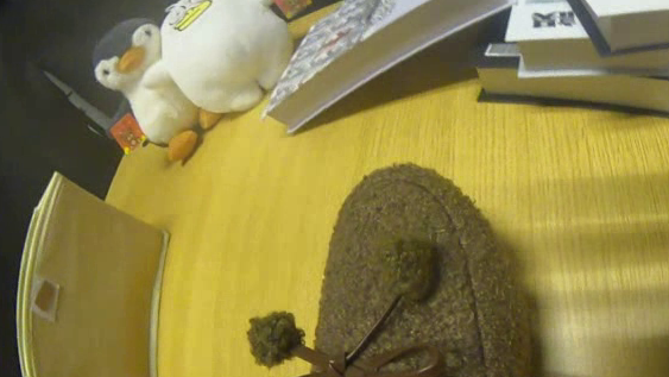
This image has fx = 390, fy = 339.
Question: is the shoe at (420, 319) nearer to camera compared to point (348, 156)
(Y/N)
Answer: Y

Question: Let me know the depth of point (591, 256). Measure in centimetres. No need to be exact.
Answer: Roughly 16 cm

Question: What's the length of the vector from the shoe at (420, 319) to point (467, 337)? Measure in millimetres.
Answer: Roughly 19 mm

